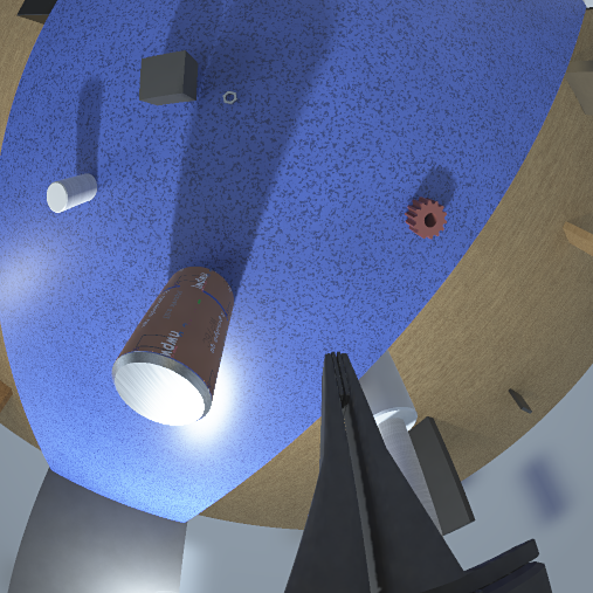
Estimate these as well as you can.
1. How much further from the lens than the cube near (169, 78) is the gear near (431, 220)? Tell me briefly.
Estimated 0.088m.
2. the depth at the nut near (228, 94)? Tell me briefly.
It's 0.162m away.
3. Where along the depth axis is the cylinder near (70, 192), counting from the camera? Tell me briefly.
Somewhere near 0.151m.
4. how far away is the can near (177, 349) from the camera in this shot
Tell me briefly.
Roughly 0.140m from the viewpoint.
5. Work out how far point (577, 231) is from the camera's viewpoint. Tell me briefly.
Roughly 1.054m.
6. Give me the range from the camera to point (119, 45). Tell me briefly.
About 0.125m.
